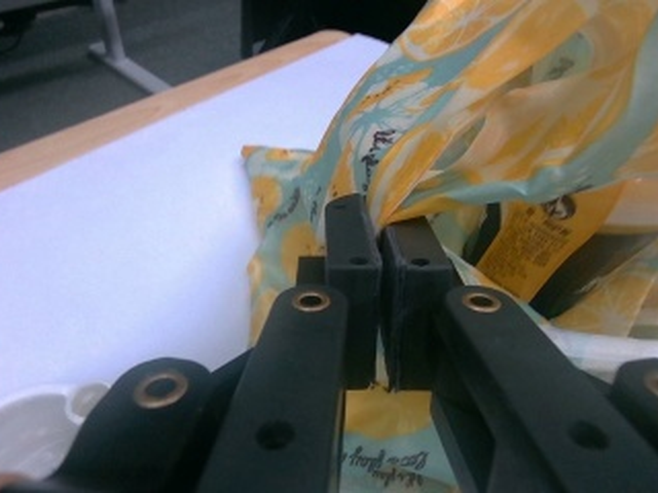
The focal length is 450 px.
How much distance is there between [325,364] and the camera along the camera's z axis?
62 mm

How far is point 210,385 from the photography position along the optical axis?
0.205 feet

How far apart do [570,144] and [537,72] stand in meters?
0.018

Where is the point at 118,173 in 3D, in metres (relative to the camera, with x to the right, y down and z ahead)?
(-0.136, -0.047, 0.292)

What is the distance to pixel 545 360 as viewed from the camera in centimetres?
6.1

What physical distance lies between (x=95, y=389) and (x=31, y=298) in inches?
3.65

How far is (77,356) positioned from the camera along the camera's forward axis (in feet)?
0.674

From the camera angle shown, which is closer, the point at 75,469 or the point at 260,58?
the point at 75,469

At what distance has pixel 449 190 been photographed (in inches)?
4.13

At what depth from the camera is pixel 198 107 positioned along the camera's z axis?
1.163 ft

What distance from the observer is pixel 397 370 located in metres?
0.088

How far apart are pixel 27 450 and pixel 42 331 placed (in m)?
0.062

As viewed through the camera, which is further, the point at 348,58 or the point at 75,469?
the point at 348,58

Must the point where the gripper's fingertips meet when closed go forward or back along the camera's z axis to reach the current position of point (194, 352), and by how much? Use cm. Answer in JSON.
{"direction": "forward", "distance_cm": 10.5}

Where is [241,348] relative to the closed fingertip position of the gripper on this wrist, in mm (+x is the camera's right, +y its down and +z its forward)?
(-49, 54, 109)

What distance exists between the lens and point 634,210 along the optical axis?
0.383 feet

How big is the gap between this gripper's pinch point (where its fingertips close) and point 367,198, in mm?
11

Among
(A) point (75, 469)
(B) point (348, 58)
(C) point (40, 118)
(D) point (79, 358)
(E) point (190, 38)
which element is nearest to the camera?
(A) point (75, 469)

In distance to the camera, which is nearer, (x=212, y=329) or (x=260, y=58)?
(x=212, y=329)

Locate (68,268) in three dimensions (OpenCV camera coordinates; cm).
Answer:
(-13.7, 1.1, 23.8)

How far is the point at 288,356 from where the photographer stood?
0.209 ft

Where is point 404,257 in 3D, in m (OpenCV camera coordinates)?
(0.015, 0.002, 0.086)

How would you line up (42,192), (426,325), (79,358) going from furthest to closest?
(42,192), (79,358), (426,325)

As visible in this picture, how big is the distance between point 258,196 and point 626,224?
0.198 m

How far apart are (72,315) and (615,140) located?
0.231 m

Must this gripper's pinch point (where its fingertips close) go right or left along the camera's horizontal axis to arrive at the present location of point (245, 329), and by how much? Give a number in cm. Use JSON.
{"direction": "left", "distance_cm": 4.9}

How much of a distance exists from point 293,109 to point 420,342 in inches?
12.31
